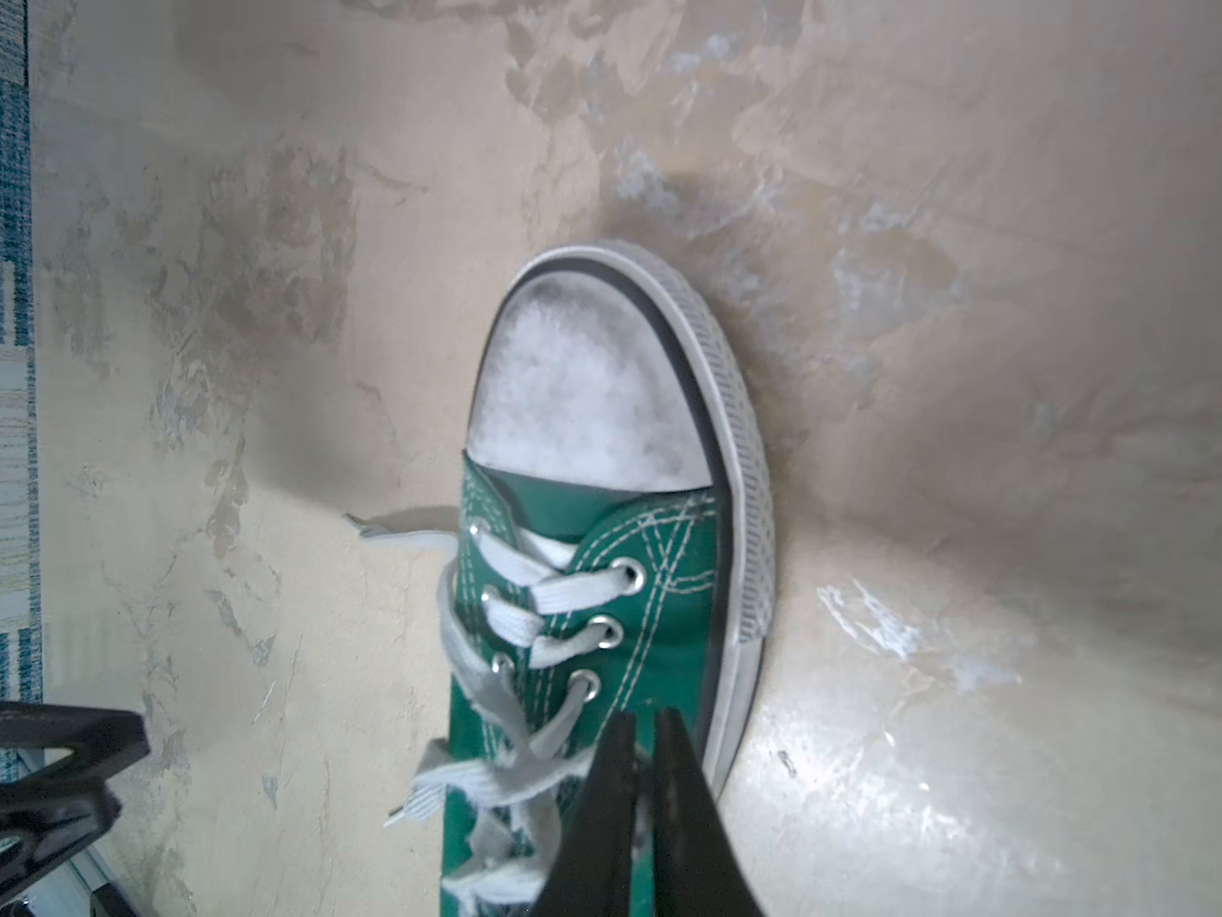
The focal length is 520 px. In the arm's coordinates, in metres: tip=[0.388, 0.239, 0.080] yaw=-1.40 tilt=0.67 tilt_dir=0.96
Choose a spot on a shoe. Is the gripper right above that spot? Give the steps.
Shoe: pixel (609, 575)
Where the gripper would land: (709, 673)
Offset right in the picture ≈ -0.019 m
Offset up in the picture ≈ 0.024 m
Picture right, in the arm's axes = (cos(yaw), sin(yaw)) = (cos(-1.40), sin(-1.40)) = (0.170, -0.985)
Picture up, in the arm's axes = (-sin(yaw), cos(yaw)) = (0.985, 0.170)
Move = offset right × picture right + offset up × picture up = -0.019 × (0.170, -0.985) + 0.024 × (0.985, 0.170) = (0.020, 0.023) m
New position = tip + move = (0.388, 0.239) + (0.020, 0.023) = (0.408, 0.262) m
Distance to move = √(0.020² + 0.023²) = 0.030 m
Lined up (within 0.02 m)? 0.030 ≥ 0.02, so no
